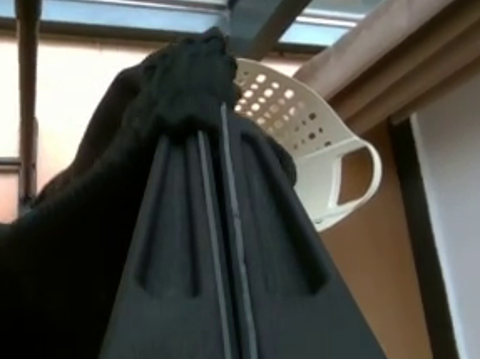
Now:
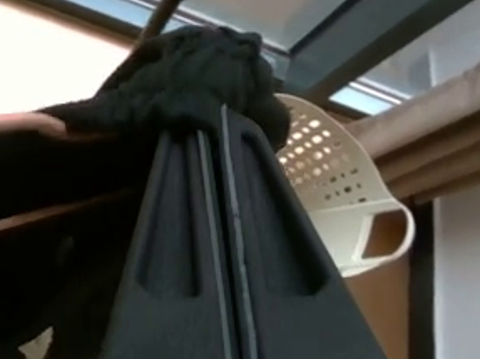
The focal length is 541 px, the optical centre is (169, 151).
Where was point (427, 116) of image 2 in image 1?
[374, 40]
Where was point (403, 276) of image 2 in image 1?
[396, 202]
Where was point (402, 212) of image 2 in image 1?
[366, 149]
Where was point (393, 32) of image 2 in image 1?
out of view
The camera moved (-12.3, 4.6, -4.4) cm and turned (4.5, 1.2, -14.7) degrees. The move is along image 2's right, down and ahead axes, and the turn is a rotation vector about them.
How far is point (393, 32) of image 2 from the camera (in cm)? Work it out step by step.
Same point in image 1: out of view, so can't triangulate
Estimated depth ≈ 106.9 cm
